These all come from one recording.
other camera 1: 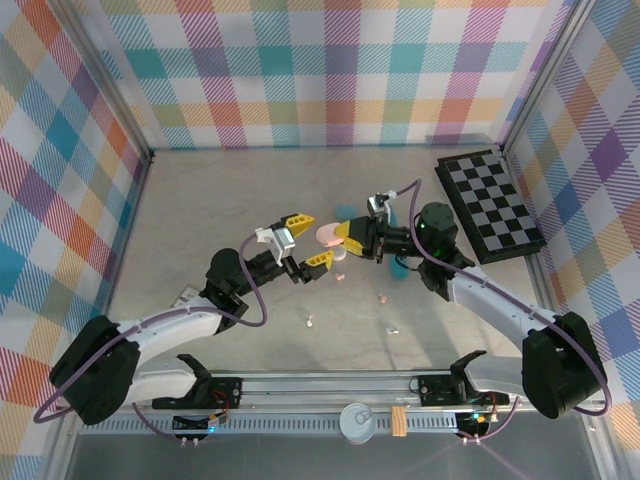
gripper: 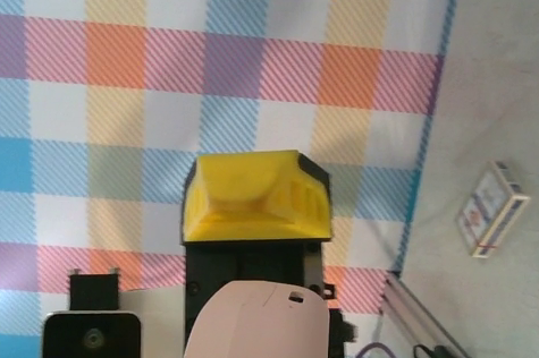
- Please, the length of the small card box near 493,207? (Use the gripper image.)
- Judging from the image, the small card box near 493,207 is about 0.09 metres long.
